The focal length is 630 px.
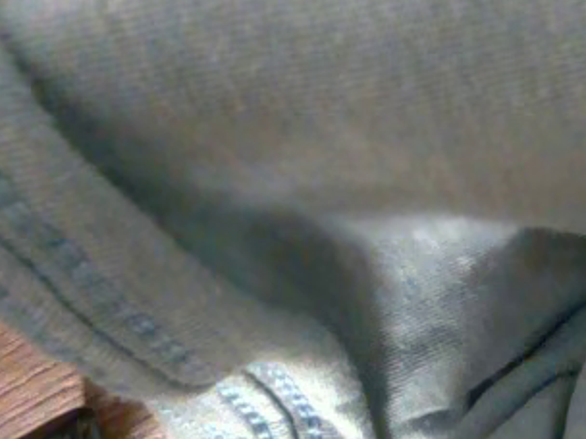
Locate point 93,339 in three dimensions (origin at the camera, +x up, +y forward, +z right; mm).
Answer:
(-14, 79, -23)

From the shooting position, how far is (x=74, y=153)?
71 millimetres

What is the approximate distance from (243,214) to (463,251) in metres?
0.030

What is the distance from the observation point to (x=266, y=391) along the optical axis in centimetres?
9.3

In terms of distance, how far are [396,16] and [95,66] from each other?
31 millimetres

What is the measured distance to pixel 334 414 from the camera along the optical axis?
0.092 metres

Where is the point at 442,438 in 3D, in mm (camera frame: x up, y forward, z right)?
(-33, 93, 23)

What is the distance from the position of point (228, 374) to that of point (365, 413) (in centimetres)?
2.2

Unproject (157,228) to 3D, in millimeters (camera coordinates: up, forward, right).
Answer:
(-1, 77, -15)

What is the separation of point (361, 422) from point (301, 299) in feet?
0.071

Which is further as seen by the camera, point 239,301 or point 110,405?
point 110,405

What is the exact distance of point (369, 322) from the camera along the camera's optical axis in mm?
89

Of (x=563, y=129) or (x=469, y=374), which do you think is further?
(x=469, y=374)

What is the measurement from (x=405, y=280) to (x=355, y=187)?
0.019m

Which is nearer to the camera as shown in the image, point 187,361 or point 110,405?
point 187,361

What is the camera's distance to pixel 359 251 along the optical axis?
0.084m

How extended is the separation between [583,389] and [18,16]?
0.265 ft

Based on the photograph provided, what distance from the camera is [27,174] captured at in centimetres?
7.0

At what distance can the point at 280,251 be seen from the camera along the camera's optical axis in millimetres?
84

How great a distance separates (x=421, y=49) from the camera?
0.062 m

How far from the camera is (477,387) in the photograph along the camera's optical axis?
9.0 cm
